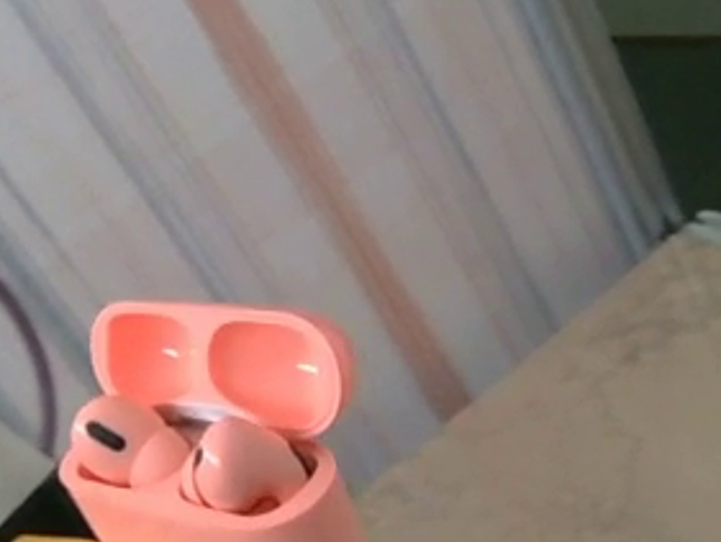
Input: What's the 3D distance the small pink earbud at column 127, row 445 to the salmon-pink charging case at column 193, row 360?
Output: 1.9 cm
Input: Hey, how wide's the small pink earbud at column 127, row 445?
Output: 1.9 cm
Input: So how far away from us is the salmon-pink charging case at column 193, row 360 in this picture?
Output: 17.9 cm
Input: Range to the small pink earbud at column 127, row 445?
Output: 17.9 cm
